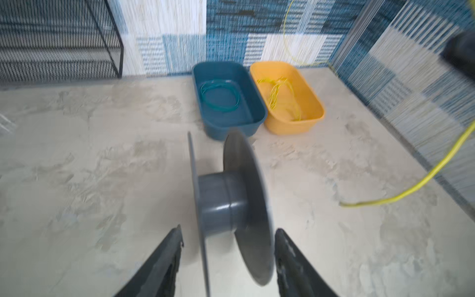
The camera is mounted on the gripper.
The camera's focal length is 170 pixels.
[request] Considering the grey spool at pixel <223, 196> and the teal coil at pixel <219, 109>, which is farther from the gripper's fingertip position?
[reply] The teal coil.
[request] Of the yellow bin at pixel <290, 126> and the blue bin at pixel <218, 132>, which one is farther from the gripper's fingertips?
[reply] The yellow bin.
